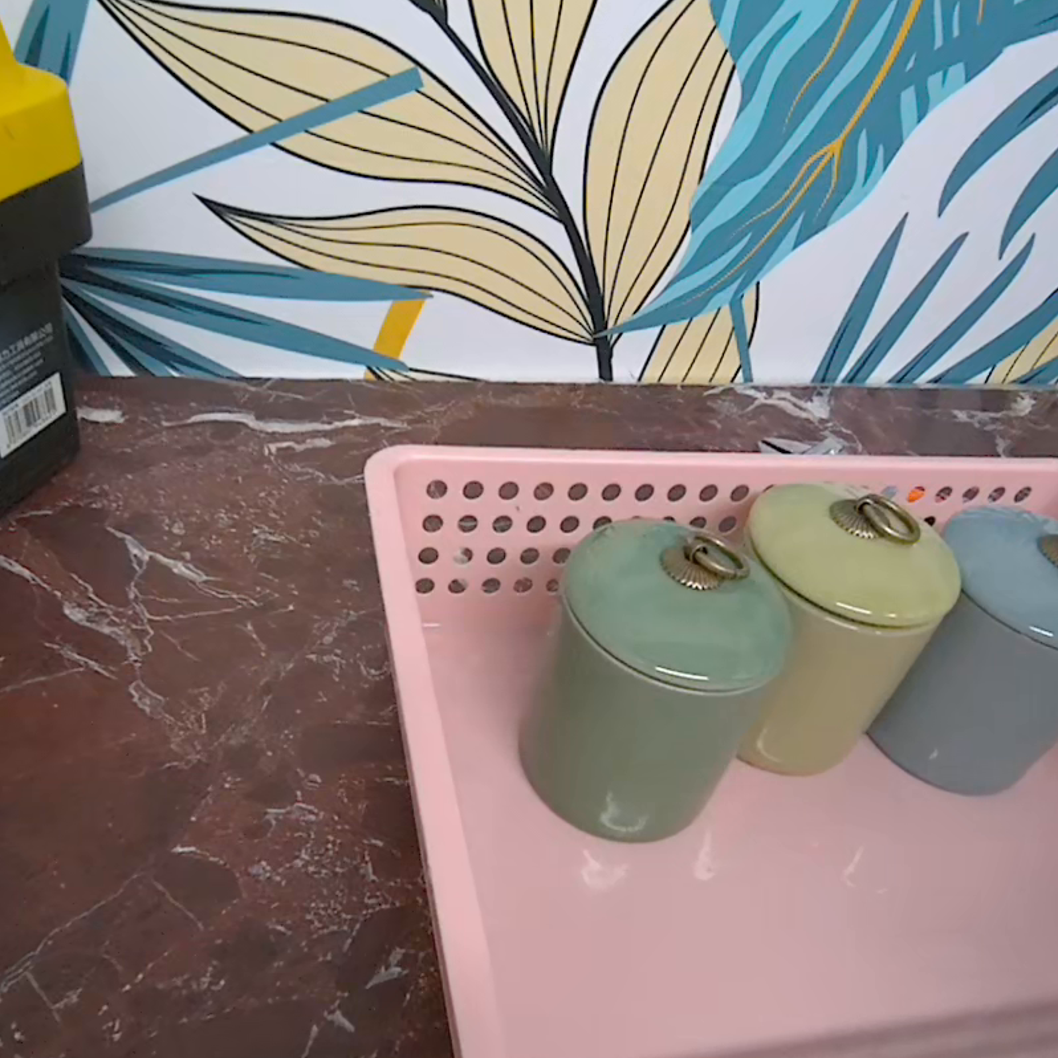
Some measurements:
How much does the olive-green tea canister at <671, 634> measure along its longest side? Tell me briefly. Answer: Physically, the olive-green tea canister at <671, 634> is about 109 millimeters in length.
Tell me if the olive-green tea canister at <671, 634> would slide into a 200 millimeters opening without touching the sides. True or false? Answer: True
